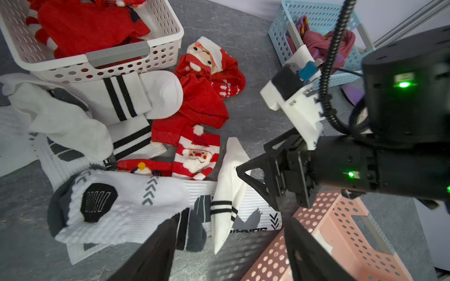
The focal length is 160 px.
Does the Santa sock at 199,144 appear to the left or to the right of the white basket at 71,69 in the frame? right
Which way along the left-right axis of the frame is the red fabric sock at 138,166 from the hand? left
Down or up in the picture: which way must the white basket at 71,69 go to end up at the red fabric sock at 138,166? down
After the gripper moves 10 cm in its pointing direction, are the fingertips short of the point level with the white basket at 71,69? yep
